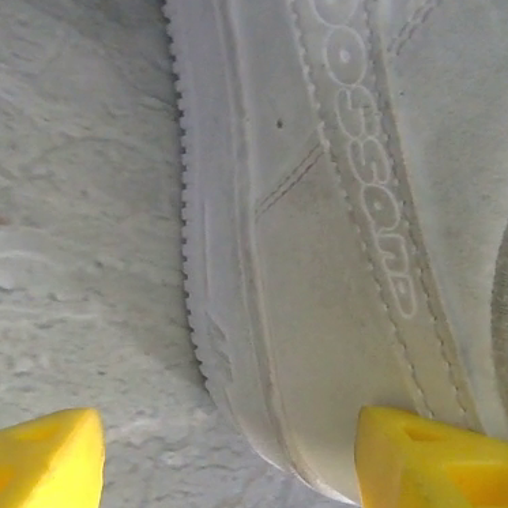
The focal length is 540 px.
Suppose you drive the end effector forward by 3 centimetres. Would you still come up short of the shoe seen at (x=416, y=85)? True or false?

False.

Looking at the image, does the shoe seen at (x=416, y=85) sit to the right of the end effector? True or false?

True.

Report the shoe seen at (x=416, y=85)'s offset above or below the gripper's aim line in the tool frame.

Up: 5.7 centimetres.

